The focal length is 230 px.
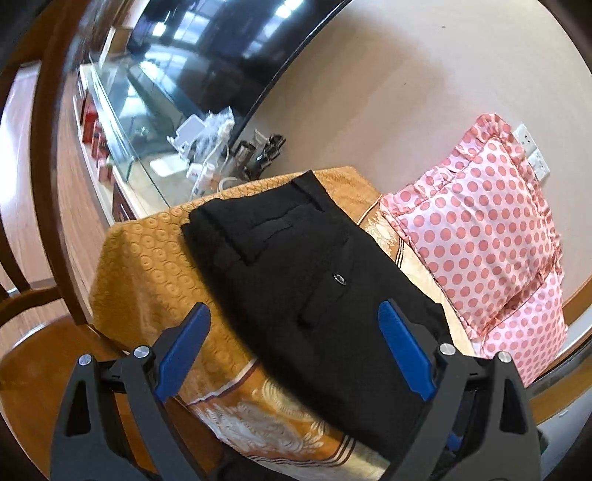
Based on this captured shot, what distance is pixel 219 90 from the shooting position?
551 millimetres

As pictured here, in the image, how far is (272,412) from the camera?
0.114m

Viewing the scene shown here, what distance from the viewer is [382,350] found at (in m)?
0.168

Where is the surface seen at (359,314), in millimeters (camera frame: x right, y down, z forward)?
(53, 62, 180)

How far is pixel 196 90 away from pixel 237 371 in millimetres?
800

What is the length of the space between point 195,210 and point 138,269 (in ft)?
0.188

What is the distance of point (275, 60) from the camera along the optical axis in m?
0.450

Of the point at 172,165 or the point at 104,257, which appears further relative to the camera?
the point at 172,165

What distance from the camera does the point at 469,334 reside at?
43.5 cm

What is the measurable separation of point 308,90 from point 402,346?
28.65 inches

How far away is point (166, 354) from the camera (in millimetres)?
65

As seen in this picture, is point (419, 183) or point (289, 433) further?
point (419, 183)

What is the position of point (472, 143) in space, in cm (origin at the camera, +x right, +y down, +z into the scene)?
(47.6, -26.2, 43.2)

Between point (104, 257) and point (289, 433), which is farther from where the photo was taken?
point (104, 257)

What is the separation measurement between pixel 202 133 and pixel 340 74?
1.432 feet

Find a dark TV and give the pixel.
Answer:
(222,48)

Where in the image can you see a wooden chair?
(41, 207)

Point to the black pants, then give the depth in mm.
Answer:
(307, 281), 164 mm

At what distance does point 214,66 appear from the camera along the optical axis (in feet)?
1.731

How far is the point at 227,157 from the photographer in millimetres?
617
